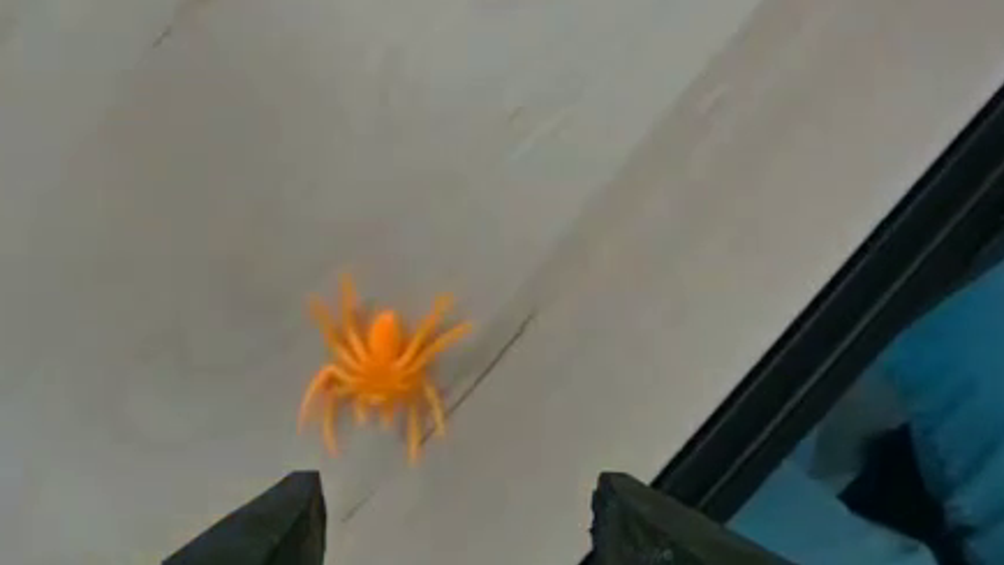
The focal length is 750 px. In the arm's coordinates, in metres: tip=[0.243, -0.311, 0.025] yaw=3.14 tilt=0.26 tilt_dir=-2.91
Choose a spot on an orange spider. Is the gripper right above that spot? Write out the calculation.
Orange spider: at (380, 371)
Spot straight below the gripper: (407, 433)
Offset right in the image: about -0.005 m
Offset up in the image: about 0.012 m
Image right, in the arm's axes = (cos(yaw), sin(yaw)) = (cos(3.14), sin(3.14)) = (-1.000, 0.002)
Image up, in the arm's axes = (-sin(yaw), cos(yaw)) = (-0.002, -1.000)
Move = offset right * image right + offset up * image up = -0.005 * (-1.000, 0.002) + 0.012 * (-0.002, -1.000) = (0.005, -0.012) m
New position = tip + move = (0.243, -0.311) + (0.005, -0.012) = (0.248, -0.323) m
Length of the move = sqrt(0.005^2 + (-0.012)^2) = 0.013 m
Lined up (within 0.02 m)? 0.013 < 0.02, so yes
